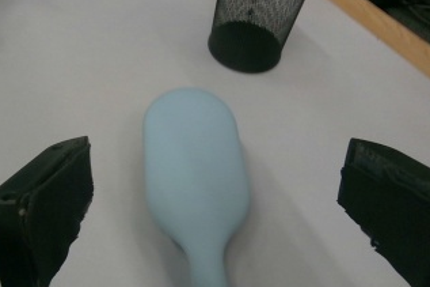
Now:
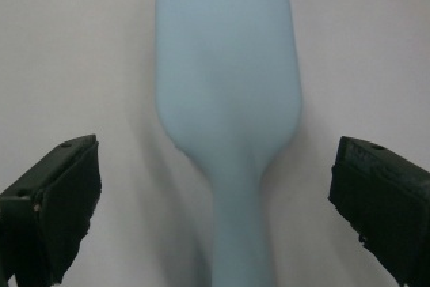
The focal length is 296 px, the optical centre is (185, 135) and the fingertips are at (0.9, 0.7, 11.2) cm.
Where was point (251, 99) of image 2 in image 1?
[214, 190]
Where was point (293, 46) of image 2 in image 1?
[241, 150]
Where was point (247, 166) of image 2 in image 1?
[214, 239]
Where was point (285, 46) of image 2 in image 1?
[235, 151]
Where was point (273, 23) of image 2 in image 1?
[225, 135]
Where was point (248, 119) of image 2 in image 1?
[213, 204]
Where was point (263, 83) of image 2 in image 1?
[222, 178]
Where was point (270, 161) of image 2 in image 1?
[231, 235]
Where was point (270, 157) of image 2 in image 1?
[231, 232]
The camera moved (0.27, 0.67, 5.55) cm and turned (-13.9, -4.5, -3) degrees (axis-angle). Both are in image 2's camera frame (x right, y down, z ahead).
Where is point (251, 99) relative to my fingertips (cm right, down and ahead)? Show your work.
Match in image 1: (214, 190)
Lens distortion: small
Corrected for the turn = (214, 190) rotated by (13.9, 4.5, 3) degrees = (236, 120)
Shift in y = 120 - 99 = 21 px
Pixels from centre = 120 - 135 = -15 px
Depth = (focal length * move down - pixels from centre * move ahead) / shift = (296 * 0.67 - (-15) * 5.55) / 21 = (198.32 - (-83.25)) / 21 = 281.57 / 21 = 13.4 cm
Right of the camera = (x - centre x) * depth / focal length = (251 - 185) * 13.4 / 296 = 3.0 cm
Down from the camera = (y - centre y) * depth / focal length = (99 - 135) * 13.4 / 296 = -1.6 cm
Offset = (right, down, depth) - fingertips = (3.0, -1.6, 13.4) - (0.9, 0.7, 11.2) = (2.1, -2.3, 2.2) cm
If I closed now, would that point be between the fingertips? no
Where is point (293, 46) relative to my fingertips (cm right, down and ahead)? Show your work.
Match in image 1: (241, 150)
Lens distortion: small
Corrected for the turn = (241, 150) rotated by (13.9, 4.5, 3) degrees = (268, 81)
Shift in y = 81 - 46 = 35 px
Pixels from centre = 81 - 135 = -54 px
Depth = (focal length * move down - pixels from centre * move ahead) / shift = (296 * 0.67 - (-54) * 5.55) / 35 = (198.32 - (-299.7)) / 35 = 498.02 / 35 = 14.2 cm
Right of the camera = (x - centre x) * depth / focal length = (293 - 185) * 14.2 / 296 = 5.2 cm
Down from the camera = (y - centre y) * depth / focal length = (46 - 135) * 14.2 / 296 = -4.3 cm
Offset = (right, down, depth) - fingertips = (5.2, -4.3, 14.2) - (0.9, 0.7, 11.2) = (4.3, -5.0, 3.0) cm
If I closed now, would that point be between the fingertips? no
